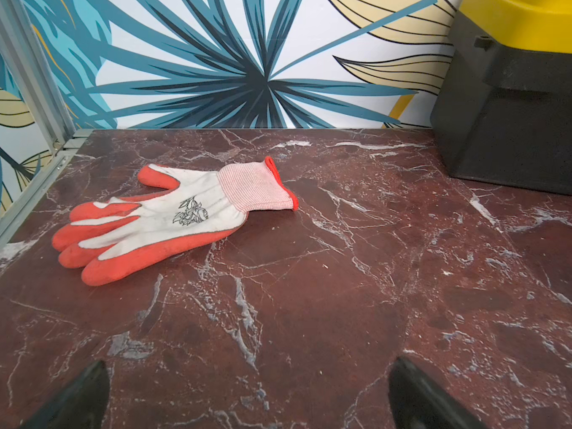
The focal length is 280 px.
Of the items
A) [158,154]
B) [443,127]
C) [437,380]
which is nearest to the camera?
[437,380]

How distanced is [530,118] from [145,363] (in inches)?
15.08

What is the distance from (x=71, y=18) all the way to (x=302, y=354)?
445mm

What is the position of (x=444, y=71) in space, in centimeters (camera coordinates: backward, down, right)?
(-43.1, -19.0, 21.9)

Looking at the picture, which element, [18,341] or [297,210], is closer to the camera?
[18,341]

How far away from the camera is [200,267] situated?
23.7 centimetres

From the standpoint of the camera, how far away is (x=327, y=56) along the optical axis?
1.295 ft

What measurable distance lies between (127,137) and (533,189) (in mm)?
496

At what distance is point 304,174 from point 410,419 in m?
0.272

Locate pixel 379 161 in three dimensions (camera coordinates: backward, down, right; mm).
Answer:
(-372, -62, 113)

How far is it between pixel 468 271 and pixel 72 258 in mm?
331

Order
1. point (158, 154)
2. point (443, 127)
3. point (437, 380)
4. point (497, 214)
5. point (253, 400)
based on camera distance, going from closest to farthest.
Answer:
point (253, 400) → point (437, 380) → point (497, 214) → point (158, 154) → point (443, 127)

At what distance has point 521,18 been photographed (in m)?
0.248

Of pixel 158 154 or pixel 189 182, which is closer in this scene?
pixel 189 182

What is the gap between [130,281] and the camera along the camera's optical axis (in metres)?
0.221

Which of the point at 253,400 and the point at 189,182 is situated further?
the point at 189,182

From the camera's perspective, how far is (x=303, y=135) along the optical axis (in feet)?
1.323

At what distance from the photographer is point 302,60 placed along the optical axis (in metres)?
0.394

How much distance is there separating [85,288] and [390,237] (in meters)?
0.271

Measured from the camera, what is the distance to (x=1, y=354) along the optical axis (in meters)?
0.172

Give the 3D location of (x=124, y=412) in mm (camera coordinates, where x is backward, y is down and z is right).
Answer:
(-162, 112, -98)

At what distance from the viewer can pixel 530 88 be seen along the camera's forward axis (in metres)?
0.271

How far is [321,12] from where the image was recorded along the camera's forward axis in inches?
14.25
